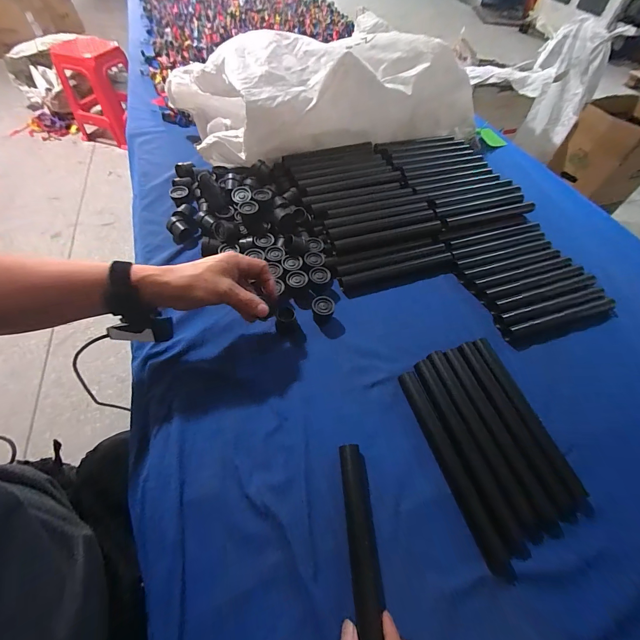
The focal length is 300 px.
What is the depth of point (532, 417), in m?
0.396
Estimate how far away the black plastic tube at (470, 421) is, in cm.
39.0
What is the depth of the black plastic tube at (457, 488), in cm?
37.0
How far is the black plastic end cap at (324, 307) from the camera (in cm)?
48.2
